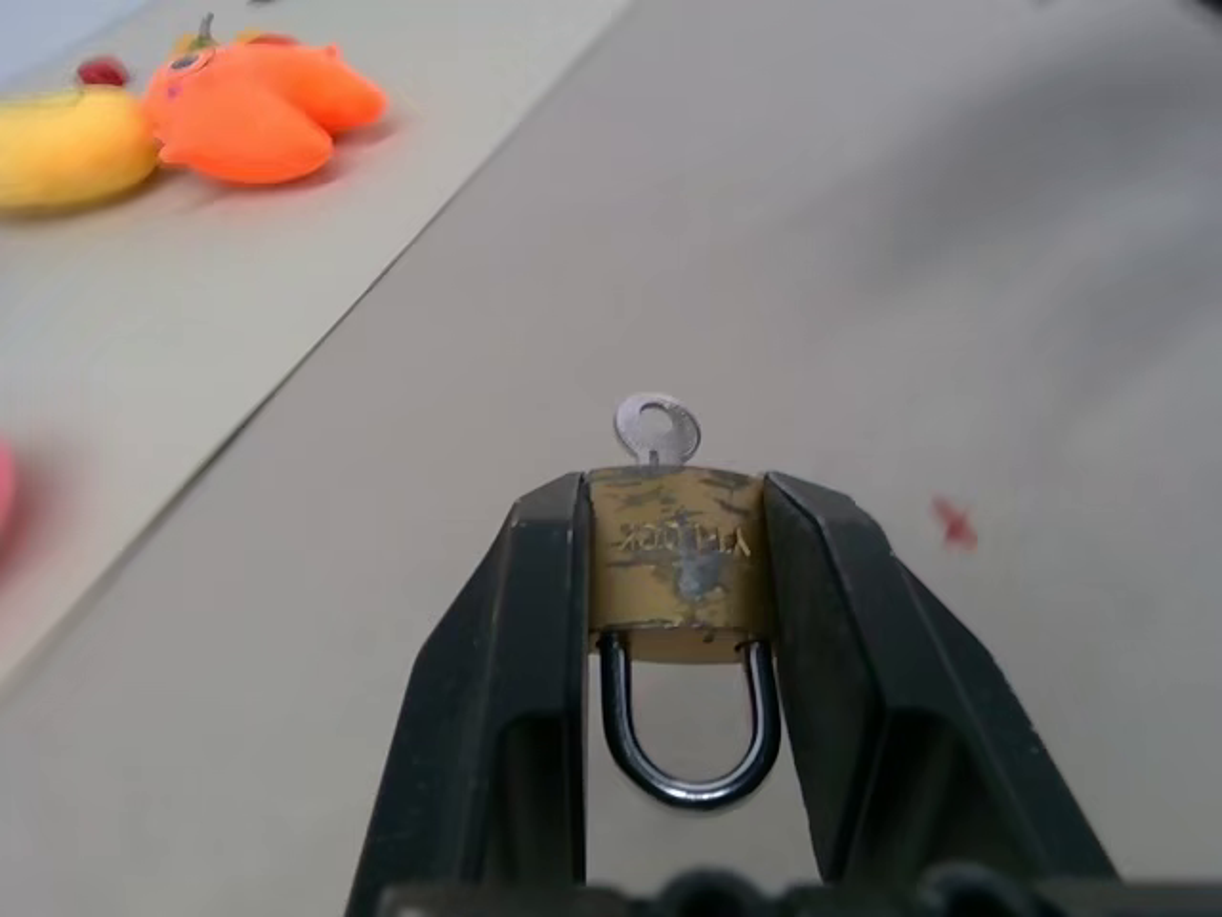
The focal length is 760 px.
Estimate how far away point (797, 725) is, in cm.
7.8
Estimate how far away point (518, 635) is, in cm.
6.5
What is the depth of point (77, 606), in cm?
20.7
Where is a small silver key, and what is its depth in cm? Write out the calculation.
Location: (655, 447)
Opposite edges: (615, 429), (699, 429)
Size in the image = 699 - 615 = 84 px
True size: about 1.3 cm
Depth = focal length * true size / size in the image = 760 * 1.3 / 84 = 11.8 cm
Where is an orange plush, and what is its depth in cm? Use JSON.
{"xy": [249, 113], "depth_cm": 34.3}
